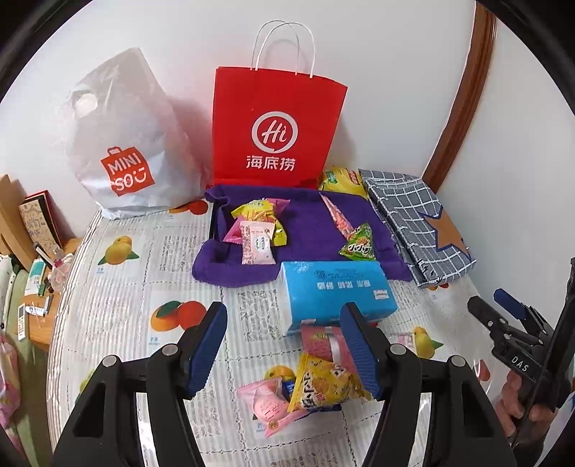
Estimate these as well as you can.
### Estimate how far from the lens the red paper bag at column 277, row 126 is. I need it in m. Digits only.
0.352

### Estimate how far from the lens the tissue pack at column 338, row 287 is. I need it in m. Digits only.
0.273

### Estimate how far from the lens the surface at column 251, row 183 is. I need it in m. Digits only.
0.436

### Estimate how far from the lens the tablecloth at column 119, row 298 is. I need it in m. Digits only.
0.260

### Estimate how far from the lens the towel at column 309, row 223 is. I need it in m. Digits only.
0.437

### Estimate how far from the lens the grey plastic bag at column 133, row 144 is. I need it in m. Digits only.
0.260

